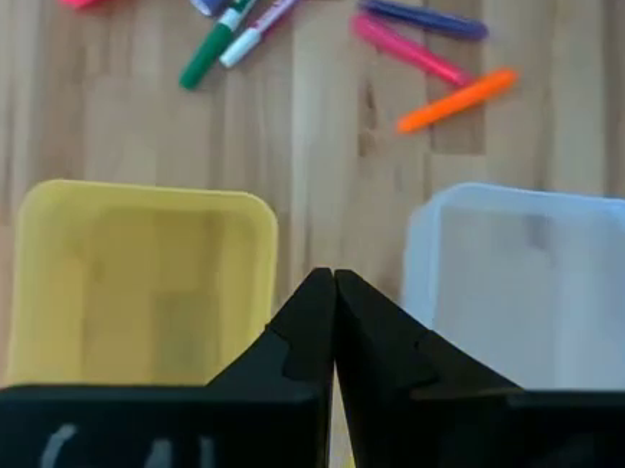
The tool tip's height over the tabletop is 19.3 centimeters.
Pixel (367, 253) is 0.0 centimeters above the tabletop.
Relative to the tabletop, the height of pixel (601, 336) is 2.7 centimeters.
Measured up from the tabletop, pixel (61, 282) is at 1.5 centimeters.
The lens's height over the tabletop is 30.2 centimeters.
